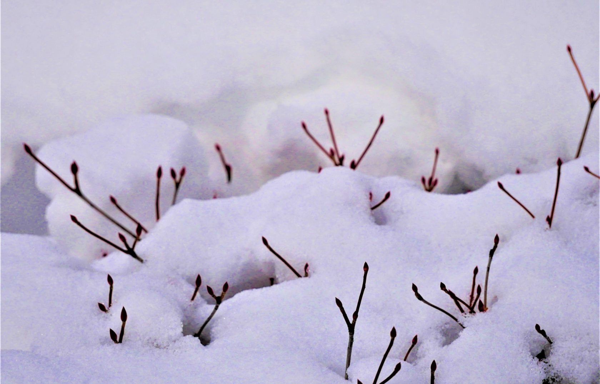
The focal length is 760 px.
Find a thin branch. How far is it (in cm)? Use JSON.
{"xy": [75, 188], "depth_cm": 91.4}
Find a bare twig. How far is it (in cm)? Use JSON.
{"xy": [488, 269], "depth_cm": 78.6}
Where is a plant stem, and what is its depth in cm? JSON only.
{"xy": [280, 257], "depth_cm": 86.8}
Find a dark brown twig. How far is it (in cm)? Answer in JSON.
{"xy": [354, 318], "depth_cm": 71.6}
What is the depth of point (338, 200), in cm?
93.4
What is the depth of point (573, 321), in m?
0.770
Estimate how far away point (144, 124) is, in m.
1.205
